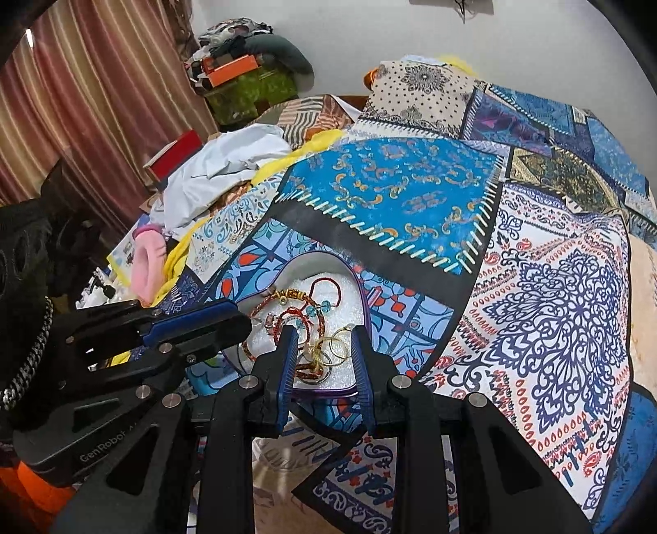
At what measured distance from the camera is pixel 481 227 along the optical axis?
0.19 meters

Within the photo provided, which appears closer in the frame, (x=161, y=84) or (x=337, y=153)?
(x=337, y=153)

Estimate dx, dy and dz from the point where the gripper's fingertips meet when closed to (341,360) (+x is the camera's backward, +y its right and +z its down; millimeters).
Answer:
(-8, 11, 13)

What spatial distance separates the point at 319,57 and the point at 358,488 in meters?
1.78

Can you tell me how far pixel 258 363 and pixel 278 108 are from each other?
45.73 inches

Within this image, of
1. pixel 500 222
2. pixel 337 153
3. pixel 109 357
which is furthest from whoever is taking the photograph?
pixel 337 153

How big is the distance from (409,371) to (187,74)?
1.93m

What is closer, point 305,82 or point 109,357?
point 109,357

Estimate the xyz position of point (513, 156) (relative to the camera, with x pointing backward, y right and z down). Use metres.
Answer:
(-0.266, 0.287, -0.172)

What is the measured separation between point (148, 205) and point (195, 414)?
128.2 centimetres

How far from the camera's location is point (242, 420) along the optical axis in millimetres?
63

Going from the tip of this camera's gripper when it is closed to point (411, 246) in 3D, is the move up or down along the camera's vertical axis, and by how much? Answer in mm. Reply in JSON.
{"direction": "up", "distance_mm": 58}

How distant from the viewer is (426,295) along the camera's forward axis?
0.17 m

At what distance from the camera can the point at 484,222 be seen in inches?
7.41

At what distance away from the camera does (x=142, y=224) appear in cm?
73.5

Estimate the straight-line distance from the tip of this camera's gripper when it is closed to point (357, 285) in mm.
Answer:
46

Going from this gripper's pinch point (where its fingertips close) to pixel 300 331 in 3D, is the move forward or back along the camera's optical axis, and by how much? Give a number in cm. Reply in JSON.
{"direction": "forward", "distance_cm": 2.7}

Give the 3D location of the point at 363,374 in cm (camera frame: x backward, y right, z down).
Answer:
(-8.7, 1.6, 3.8)

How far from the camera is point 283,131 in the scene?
0.84 meters

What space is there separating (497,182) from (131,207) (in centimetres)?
179.0

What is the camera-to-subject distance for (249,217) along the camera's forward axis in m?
0.29

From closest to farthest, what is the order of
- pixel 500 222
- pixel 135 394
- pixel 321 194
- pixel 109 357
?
1. pixel 135 394
2. pixel 109 357
3. pixel 500 222
4. pixel 321 194

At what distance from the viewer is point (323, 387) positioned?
0.12 metres

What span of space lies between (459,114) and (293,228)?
17.32 inches

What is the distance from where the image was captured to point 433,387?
110 millimetres

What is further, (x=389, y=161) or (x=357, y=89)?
(x=357, y=89)

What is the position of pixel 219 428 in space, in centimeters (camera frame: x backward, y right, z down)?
(-5.8, -2.8, 4.4)
